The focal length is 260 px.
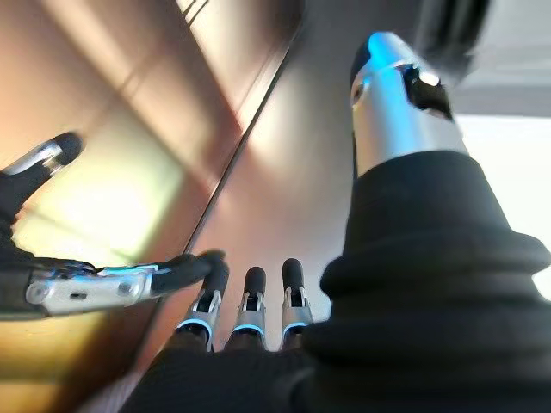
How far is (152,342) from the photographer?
105.8cm

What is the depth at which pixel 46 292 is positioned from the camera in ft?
0.40

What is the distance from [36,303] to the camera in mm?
119

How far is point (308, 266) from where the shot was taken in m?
1.01
